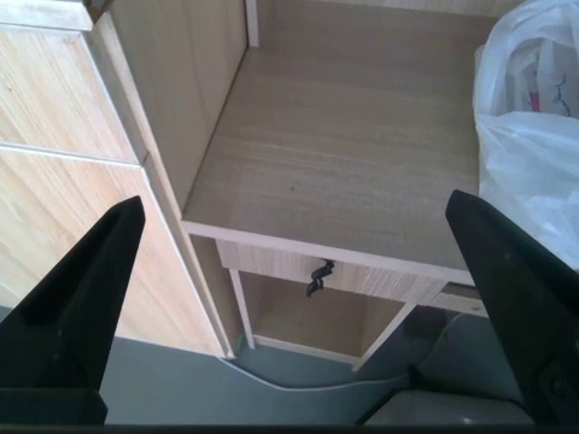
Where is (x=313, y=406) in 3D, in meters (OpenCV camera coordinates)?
(0.061, 0.489, 1.013)

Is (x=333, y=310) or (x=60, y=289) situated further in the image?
(x=333, y=310)

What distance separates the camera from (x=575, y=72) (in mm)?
583

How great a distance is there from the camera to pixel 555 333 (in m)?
0.087

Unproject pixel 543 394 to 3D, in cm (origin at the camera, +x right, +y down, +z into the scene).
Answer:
(5.6, 3.9, 9.1)

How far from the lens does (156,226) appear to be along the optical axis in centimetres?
44.4

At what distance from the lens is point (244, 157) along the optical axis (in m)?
0.502

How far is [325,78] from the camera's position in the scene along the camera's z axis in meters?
0.592

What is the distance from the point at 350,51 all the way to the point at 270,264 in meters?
0.358

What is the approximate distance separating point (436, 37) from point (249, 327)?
2.219 ft

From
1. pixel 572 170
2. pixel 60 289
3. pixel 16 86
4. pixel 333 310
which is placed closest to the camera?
pixel 60 289

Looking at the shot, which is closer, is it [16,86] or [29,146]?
[16,86]

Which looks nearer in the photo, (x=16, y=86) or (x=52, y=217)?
(x=16, y=86)

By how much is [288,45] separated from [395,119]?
0.217 metres

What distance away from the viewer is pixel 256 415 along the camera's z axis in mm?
998

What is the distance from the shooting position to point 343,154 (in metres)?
0.511

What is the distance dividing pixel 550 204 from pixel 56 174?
484 mm

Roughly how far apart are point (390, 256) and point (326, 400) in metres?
0.729

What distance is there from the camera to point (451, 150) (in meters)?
0.525

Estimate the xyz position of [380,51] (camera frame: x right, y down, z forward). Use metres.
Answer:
(0.142, -0.257, 0.633)

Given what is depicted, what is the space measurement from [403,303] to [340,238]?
9.99 inches

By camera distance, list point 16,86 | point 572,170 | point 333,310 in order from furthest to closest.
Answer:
point 333,310, point 572,170, point 16,86

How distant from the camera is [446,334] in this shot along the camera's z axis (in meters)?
1.121
